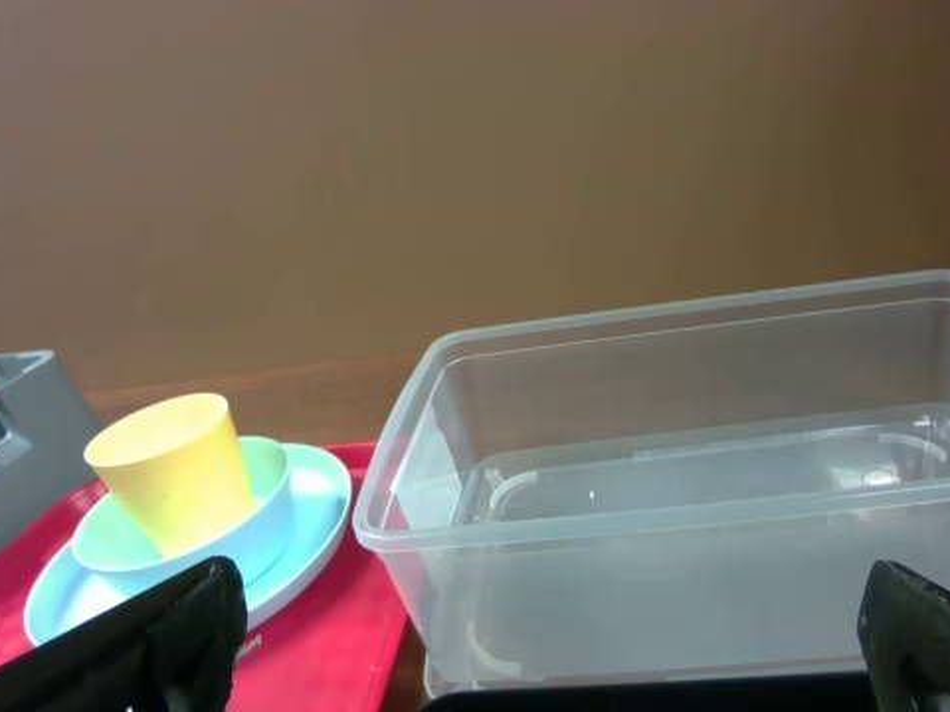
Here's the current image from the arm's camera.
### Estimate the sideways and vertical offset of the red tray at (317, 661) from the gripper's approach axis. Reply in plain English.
To line the gripper up with the red tray at (317, 661) in its own frame, it should move 0.115 metres to the left and 0.194 metres down.

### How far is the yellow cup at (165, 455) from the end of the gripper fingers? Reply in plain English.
The fingertips are 0.314 metres from the yellow cup at (165, 455).

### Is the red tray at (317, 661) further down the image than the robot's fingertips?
Yes.

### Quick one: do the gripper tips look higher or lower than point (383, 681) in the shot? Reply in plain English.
In the shot, the gripper tips appear higher than point (383, 681).

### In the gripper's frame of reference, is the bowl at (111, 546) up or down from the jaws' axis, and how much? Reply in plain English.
In gripper coordinates, the vertical correction needed to align with the bowl at (111, 546) is 0.173 metres down.

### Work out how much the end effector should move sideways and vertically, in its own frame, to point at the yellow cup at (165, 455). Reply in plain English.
The in-plane displacement from the gripper axis to the yellow cup at (165, 455) amounts to 0.204 metres to the left and 0.116 metres down.

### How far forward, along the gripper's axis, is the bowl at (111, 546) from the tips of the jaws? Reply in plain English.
0.203 metres along the approach axis.

